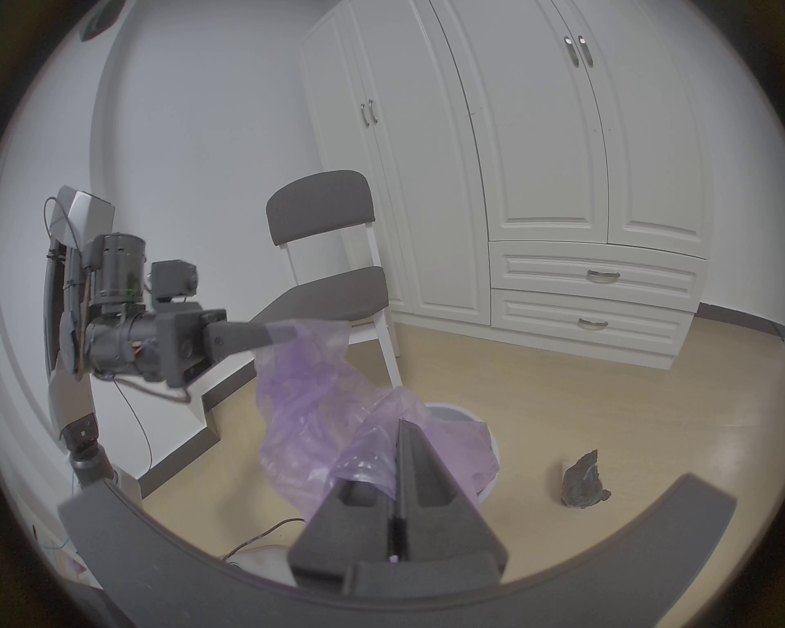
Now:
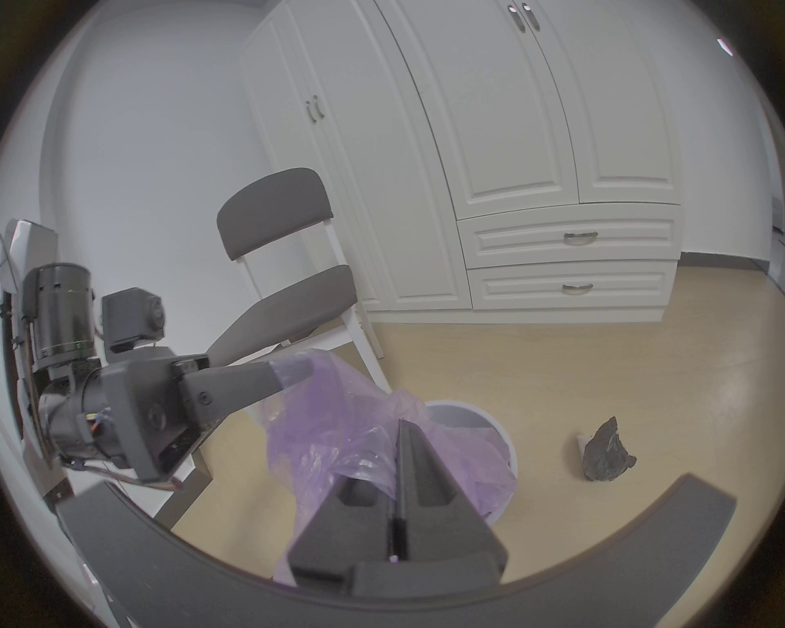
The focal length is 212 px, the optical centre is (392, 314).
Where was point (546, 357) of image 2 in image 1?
[550, 384]
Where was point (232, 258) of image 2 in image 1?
[276, 243]
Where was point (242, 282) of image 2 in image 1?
[282, 267]
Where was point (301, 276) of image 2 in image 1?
[333, 267]
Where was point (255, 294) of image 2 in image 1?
[293, 280]
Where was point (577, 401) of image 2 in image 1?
[570, 431]
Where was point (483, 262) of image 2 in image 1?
[508, 284]
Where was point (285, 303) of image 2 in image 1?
[322, 294]
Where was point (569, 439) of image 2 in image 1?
[554, 463]
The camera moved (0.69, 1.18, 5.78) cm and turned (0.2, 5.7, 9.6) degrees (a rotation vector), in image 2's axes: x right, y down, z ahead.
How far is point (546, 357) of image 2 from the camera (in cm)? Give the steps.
Same point in image 1: (550, 384)
Lens distortion: too large to triangulate
Estimated depth ~ 60.8 cm
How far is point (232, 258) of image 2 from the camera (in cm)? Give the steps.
Same point in image 1: (276, 243)
Lens distortion: too large to triangulate
Estimated depth ~ 59.6 cm
